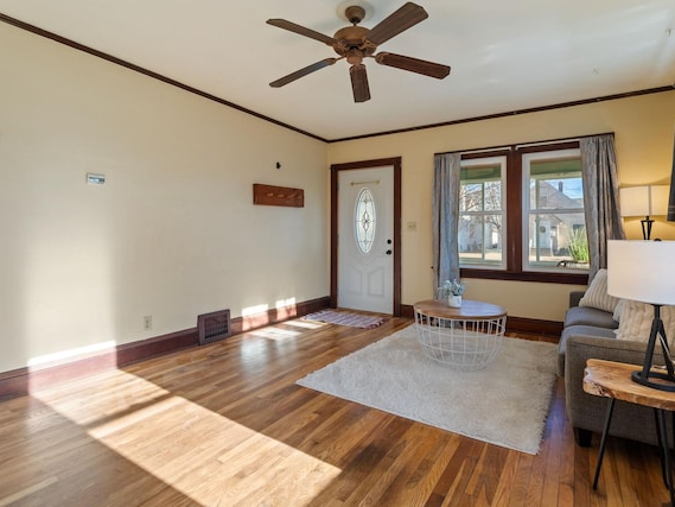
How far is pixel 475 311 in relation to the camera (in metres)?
3.18

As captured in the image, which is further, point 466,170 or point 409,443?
point 466,170

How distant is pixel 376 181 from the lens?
5.62 m

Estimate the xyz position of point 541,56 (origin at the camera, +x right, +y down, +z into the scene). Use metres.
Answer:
(1.75, -1.68, 3.13)

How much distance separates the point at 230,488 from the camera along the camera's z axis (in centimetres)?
179

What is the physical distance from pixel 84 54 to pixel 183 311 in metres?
2.44

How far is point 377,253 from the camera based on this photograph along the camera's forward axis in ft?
18.5

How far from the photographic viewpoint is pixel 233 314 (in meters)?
4.48

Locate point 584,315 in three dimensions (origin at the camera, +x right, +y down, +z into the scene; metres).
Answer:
(2.08, 0.52, 3.07)

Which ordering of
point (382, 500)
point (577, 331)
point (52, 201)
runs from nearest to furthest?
point (382, 500) → point (577, 331) → point (52, 201)

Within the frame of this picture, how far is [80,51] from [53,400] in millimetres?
2740

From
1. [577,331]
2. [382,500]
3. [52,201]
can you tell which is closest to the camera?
[382,500]

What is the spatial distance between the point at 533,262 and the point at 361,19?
3428mm

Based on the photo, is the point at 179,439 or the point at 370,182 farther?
the point at 370,182

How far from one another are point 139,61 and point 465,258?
420 centimetres

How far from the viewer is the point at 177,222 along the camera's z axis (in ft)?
12.9

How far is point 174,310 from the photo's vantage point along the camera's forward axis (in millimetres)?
3910

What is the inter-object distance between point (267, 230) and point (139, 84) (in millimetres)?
2098

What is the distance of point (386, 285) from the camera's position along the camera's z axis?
5577mm

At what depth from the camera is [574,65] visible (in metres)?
3.29

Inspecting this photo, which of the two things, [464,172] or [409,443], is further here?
[464,172]

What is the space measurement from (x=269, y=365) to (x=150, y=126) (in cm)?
254

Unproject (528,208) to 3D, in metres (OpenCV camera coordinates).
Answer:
(2.36, -0.56, 4.51)
